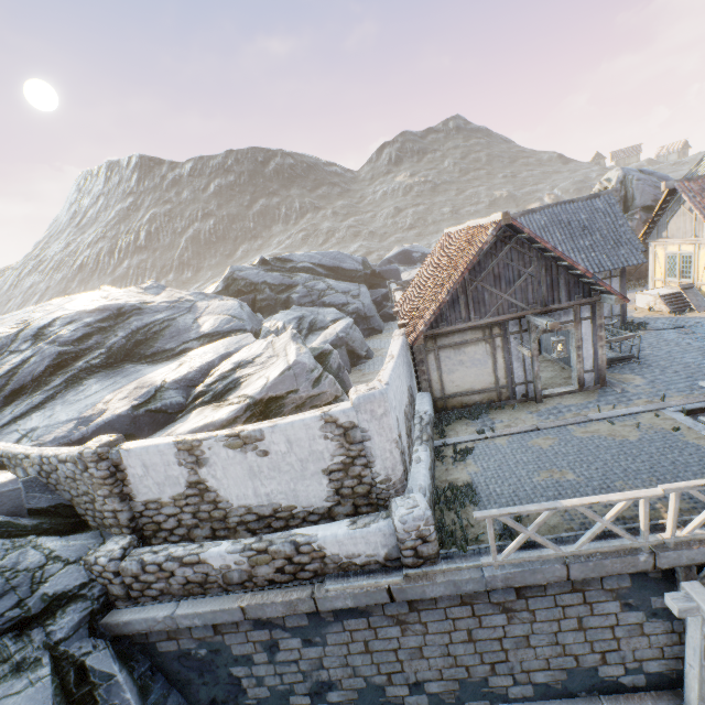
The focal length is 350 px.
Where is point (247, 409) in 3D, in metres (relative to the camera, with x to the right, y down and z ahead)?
(-3.13, 1.69, 10.48)

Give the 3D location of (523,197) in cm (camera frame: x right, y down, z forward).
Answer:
(3742, -3381, 7700)

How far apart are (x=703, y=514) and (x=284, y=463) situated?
7.40 m

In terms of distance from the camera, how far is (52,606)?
6.81 metres

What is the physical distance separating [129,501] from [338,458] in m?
4.83

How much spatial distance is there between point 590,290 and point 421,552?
29.4 feet

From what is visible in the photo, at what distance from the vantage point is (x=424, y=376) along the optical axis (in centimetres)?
1174

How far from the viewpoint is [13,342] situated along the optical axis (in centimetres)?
1568

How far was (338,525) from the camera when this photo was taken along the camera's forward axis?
688 cm

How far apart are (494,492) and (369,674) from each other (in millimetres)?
4435

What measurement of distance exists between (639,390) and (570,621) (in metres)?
7.53

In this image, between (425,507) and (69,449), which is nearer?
(425,507)

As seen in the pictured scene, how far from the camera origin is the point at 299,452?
7270 millimetres

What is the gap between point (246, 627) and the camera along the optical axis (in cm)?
710

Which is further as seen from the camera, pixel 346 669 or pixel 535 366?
pixel 535 366

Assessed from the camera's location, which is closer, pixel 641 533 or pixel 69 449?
pixel 641 533

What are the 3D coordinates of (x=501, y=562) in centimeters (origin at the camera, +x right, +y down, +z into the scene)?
(264, 372, 624)

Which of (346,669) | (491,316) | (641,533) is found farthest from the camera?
(491,316)

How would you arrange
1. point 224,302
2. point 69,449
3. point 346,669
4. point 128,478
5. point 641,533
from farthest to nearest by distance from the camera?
point 224,302 > point 69,449 > point 128,478 > point 346,669 > point 641,533

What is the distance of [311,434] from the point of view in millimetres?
7133

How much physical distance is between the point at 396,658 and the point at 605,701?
12.7ft

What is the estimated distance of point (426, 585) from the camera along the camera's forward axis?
21.0ft

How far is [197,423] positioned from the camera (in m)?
10.5
